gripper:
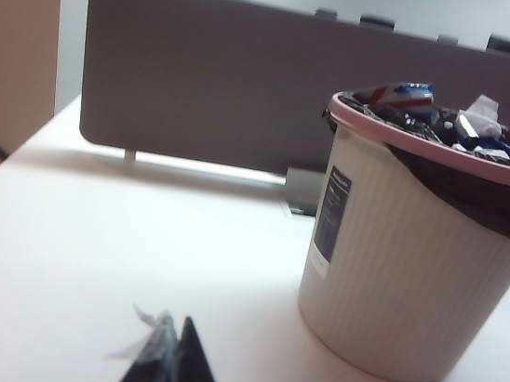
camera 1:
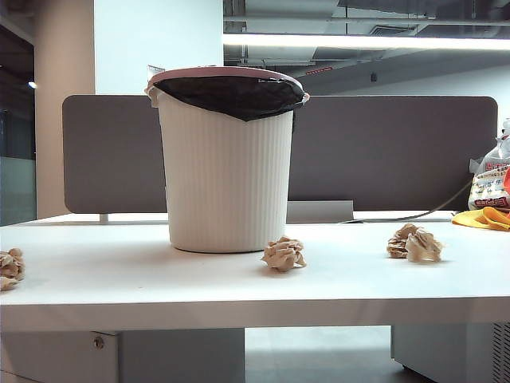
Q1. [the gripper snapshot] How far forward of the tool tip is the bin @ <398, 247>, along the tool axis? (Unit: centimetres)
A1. 24.1

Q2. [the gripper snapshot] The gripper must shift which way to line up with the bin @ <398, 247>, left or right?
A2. right

